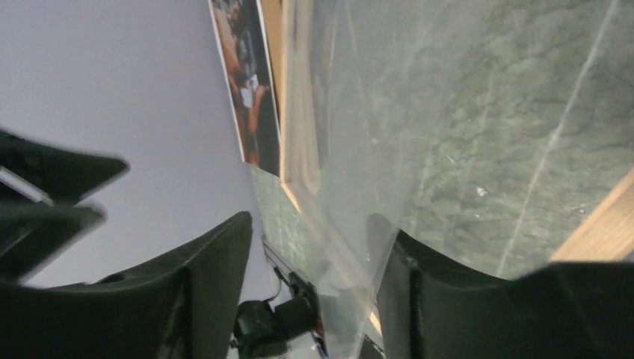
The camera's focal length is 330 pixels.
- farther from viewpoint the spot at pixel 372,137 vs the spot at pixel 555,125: spot at pixel 372,137
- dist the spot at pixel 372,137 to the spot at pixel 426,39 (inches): 4.0
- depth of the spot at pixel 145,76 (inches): 26.2
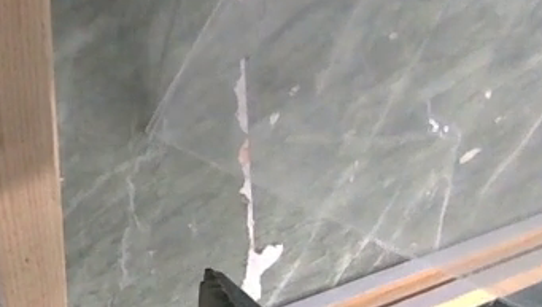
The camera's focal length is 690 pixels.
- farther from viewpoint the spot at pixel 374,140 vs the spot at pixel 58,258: spot at pixel 374,140
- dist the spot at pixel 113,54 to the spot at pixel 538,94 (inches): 6.3
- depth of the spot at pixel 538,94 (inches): 9.8
